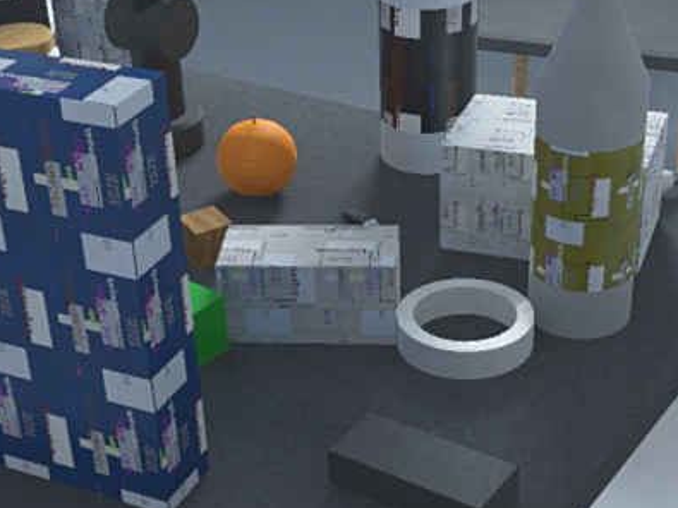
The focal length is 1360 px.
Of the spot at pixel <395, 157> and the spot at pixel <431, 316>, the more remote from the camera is the spot at pixel <395, 157>.
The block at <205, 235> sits 110.1 cm from the camera.
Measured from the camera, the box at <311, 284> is 98.2 cm away.
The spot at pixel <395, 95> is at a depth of 122.3 cm.
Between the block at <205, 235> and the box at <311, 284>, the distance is 15.3 cm.
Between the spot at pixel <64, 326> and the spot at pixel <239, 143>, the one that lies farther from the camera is the spot at pixel <239, 143>.
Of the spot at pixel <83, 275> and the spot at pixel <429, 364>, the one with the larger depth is the spot at pixel <429, 364>.
